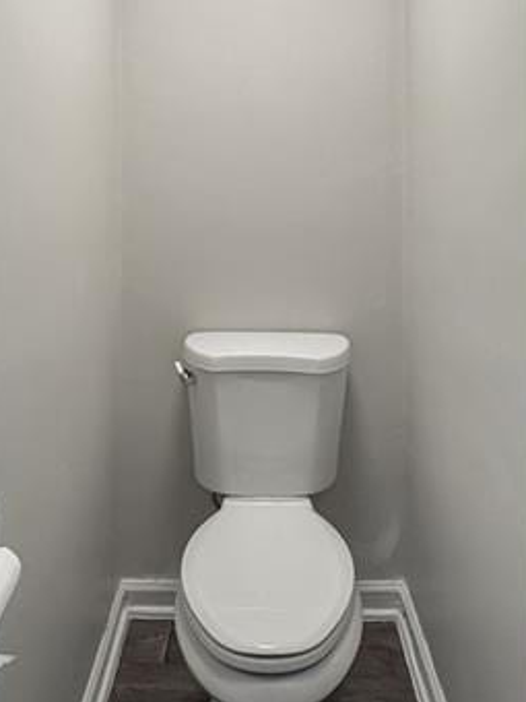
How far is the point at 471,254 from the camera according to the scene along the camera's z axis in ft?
5.98

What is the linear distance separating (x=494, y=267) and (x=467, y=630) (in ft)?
2.49

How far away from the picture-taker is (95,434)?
234cm

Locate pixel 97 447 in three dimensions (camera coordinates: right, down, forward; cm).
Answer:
(-41, 23, 238)

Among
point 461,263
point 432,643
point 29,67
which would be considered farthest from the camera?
point 432,643

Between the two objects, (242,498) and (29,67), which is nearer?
(29,67)

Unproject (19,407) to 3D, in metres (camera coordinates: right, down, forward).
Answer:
(-0.41, 0.09, 1.60)

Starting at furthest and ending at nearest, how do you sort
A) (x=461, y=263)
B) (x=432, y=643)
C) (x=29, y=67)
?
(x=432, y=643) → (x=461, y=263) → (x=29, y=67)

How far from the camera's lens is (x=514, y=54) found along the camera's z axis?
1460mm

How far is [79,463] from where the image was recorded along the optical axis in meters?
2.13

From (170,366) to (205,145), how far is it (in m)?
0.65

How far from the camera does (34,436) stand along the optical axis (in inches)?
67.2

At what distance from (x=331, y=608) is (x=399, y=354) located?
99cm

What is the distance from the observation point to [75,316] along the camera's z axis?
2058 mm

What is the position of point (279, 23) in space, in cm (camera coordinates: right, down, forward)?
(5, -94, 250)

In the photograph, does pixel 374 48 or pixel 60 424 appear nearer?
pixel 60 424

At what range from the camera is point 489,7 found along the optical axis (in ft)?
5.25

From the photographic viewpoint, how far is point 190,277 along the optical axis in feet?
8.72

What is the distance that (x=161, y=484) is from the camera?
276 centimetres

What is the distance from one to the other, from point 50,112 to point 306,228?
1.00 meters

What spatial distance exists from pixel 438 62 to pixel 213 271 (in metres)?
0.92

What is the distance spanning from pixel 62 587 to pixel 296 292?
106 centimetres

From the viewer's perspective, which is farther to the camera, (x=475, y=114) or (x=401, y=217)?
(x=401, y=217)
